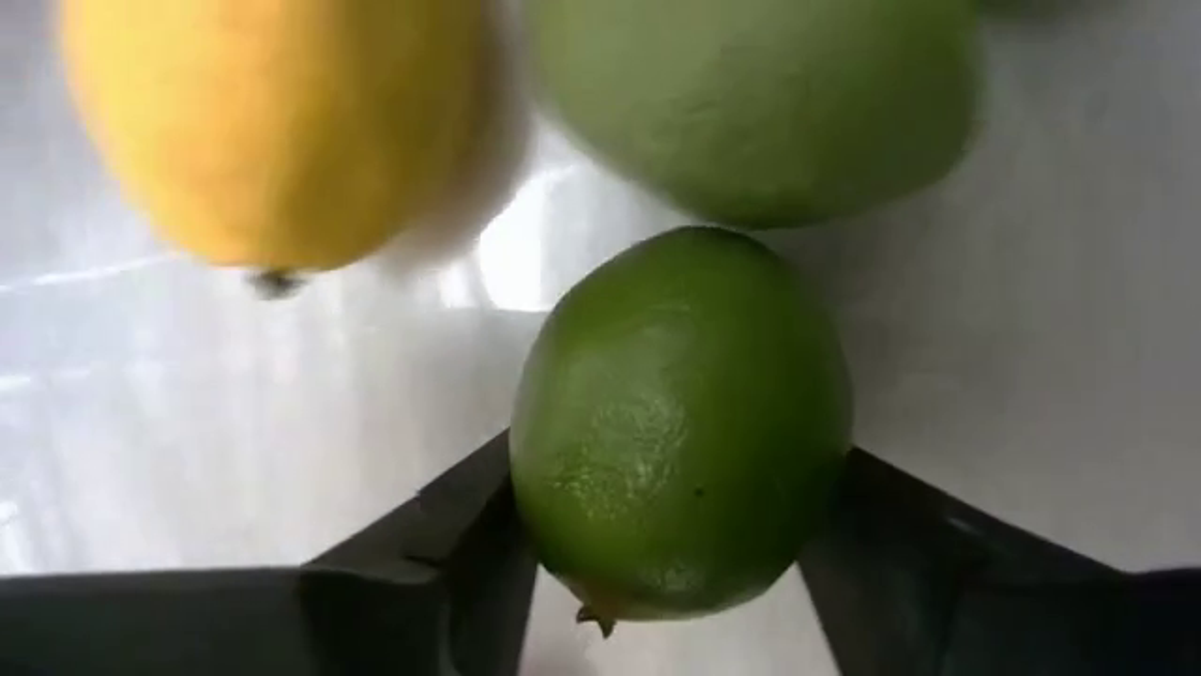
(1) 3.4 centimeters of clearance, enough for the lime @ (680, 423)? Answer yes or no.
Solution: no
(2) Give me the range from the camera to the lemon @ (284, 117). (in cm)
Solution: 7.3 centimeters or so.
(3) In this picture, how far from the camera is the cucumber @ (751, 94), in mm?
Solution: That's 74 millimeters.
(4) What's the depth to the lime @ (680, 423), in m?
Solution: 0.069 meters or so.
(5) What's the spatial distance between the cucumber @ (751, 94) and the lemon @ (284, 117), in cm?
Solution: Roughly 5.7 centimeters in a straight line.
